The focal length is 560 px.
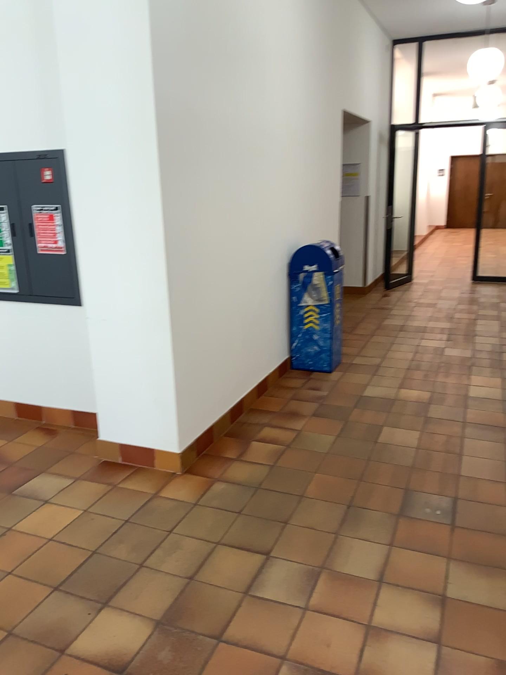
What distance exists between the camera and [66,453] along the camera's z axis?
344 centimetres

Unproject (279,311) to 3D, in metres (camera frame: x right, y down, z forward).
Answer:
(0.22, -0.15, 4.51)

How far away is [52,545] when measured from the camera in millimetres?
2543

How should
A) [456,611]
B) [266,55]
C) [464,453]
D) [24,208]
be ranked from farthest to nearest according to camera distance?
[266,55]
[24,208]
[464,453]
[456,611]

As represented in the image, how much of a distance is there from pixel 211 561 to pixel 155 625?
394mm

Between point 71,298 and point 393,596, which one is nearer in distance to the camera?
point 393,596

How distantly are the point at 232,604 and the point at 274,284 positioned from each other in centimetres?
260

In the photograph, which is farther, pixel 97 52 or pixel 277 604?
pixel 97 52

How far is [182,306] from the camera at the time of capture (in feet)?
10.0

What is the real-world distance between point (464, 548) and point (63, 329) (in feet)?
8.98

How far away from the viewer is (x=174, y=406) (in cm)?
310

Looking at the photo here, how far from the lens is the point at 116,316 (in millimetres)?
3137

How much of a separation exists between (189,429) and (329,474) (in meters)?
0.84

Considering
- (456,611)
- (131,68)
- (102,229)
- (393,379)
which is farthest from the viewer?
(393,379)

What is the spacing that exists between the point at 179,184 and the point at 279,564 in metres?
1.91

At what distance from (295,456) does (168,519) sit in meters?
0.91

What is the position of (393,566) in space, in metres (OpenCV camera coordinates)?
(0.59, 1.00, 2.36)

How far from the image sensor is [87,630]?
81.7 inches

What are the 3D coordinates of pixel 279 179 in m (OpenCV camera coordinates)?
(0.21, -1.15, 4.29)

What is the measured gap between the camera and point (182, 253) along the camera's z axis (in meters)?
3.01

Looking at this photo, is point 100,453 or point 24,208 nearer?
point 100,453

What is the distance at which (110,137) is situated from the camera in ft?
9.33

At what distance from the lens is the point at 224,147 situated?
3361 mm
